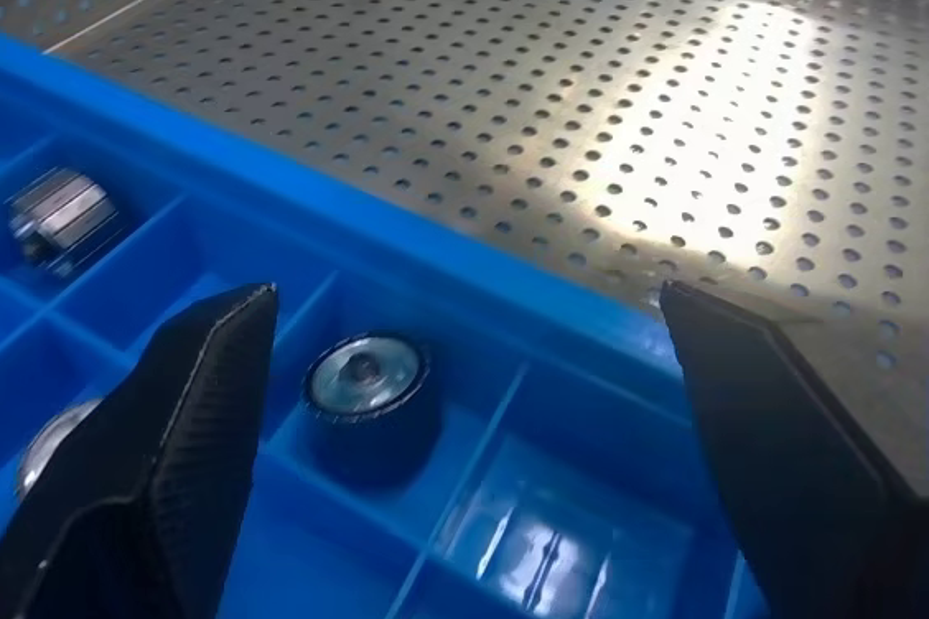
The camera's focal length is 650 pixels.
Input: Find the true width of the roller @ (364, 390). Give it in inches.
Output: Looks like 1.4 in.
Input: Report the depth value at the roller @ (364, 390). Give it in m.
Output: Roughly 0.164 m.
